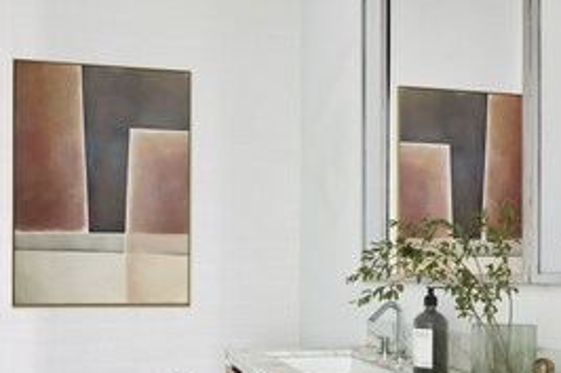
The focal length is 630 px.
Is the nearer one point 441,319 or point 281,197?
point 441,319

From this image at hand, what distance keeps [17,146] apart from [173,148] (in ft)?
2.33

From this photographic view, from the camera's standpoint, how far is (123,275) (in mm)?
2919

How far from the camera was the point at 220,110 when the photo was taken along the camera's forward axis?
3172 millimetres

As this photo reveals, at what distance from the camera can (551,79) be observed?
1446mm

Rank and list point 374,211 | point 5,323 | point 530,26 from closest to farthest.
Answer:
point 530,26, point 374,211, point 5,323

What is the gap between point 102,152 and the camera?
296 cm

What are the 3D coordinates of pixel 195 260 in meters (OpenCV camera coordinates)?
(-0.42, 0.37, 3.04)

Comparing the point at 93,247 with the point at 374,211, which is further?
the point at 93,247

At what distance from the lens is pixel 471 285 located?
4.69 ft

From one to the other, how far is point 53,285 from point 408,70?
1816 millimetres

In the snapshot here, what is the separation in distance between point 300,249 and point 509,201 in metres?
1.71

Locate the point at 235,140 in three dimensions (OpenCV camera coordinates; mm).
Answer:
(-229, -214, 3176)

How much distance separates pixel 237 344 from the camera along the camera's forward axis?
120 inches

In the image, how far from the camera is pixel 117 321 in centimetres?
290

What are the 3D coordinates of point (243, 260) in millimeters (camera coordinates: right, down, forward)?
(-187, 376, 3110)

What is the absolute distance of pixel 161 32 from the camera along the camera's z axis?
3.15 meters

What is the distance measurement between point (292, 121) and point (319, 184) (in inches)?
18.7

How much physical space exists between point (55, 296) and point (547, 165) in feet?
7.25

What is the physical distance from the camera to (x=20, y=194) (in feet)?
9.31

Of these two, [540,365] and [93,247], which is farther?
[93,247]

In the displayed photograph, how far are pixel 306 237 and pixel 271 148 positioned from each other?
49 centimetres

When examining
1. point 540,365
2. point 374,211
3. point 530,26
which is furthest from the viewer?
point 374,211
